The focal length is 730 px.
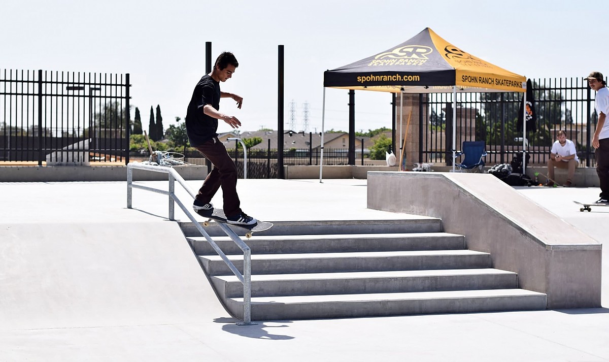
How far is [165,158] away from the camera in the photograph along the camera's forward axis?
16.9 m

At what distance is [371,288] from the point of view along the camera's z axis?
6.63 metres

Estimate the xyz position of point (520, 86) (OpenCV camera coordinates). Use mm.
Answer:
(4984, -2179, 16859)

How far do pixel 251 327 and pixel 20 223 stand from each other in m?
2.97

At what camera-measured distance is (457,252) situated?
24.4 feet

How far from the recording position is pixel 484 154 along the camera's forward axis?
54.8 feet

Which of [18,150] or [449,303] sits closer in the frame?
[449,303]

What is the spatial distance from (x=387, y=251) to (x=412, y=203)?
4.27 feet

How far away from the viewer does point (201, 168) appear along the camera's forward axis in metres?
18.0

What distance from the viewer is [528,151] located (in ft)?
61.1

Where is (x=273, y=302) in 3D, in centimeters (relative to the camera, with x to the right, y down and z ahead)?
(-26, 102, 611)

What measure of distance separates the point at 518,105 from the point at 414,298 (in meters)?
13.4

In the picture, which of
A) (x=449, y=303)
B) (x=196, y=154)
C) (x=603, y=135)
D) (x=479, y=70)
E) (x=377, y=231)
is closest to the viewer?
(x=449, y=303)

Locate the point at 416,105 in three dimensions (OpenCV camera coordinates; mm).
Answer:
(2942, -1988, 19203)

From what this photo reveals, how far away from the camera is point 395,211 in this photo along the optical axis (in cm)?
902

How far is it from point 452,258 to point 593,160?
12352 mm

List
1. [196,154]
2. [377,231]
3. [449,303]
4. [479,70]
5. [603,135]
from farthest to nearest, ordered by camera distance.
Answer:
1. [196,154]
2. [479,70]
3. [603,135]
4. [377,231]
5. [449,303]

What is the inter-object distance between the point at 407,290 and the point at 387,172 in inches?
116

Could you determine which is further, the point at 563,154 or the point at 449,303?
the point at 563,154

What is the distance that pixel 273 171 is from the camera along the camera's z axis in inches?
957

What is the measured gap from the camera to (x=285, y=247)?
7.16 m

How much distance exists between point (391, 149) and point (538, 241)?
1384cm

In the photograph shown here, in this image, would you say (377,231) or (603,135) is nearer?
(377,231)
